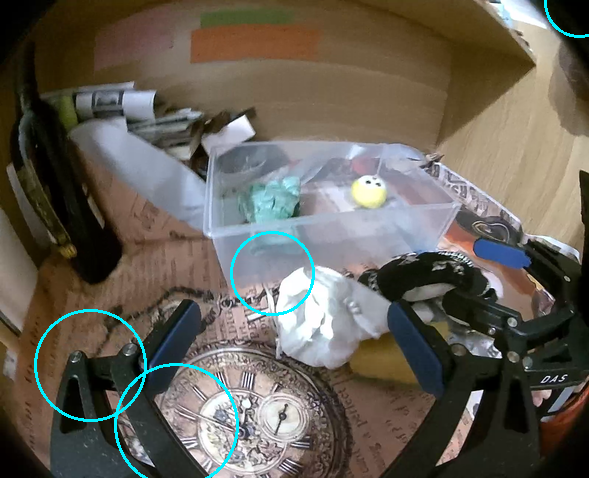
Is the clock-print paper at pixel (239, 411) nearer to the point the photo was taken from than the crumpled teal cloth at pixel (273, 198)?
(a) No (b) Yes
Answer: b
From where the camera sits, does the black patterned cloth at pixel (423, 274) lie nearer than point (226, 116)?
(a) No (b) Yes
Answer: b
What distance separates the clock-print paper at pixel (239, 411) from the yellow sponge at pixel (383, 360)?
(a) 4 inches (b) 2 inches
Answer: a
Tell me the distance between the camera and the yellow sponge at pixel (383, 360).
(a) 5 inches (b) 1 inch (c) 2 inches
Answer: a
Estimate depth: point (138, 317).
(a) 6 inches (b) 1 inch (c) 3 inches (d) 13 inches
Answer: a
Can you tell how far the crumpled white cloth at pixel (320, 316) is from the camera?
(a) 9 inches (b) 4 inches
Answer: b
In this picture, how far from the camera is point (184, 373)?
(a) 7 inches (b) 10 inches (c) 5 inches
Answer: c
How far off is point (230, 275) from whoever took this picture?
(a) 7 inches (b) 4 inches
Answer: a
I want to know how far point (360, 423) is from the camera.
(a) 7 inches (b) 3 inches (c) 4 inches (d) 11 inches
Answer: c
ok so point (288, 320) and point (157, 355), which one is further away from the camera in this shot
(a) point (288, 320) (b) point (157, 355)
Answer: a
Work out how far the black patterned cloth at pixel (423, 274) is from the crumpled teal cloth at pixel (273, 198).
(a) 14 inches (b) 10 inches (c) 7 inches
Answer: c
